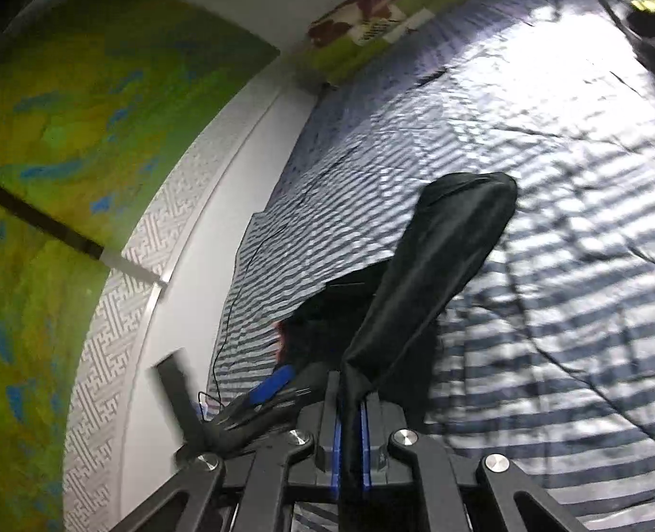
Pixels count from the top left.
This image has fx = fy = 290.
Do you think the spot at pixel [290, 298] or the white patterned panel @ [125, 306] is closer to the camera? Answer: The spot at pixel [290, 298].
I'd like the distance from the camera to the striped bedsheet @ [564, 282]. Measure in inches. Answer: 5.9 inches.
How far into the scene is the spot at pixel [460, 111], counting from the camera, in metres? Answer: 0.336 metres.
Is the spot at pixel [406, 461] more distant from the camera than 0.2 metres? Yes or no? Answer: No.
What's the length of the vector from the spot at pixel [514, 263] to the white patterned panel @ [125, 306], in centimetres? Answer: 79.0 centimetres.
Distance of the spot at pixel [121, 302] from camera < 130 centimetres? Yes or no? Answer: Yes.
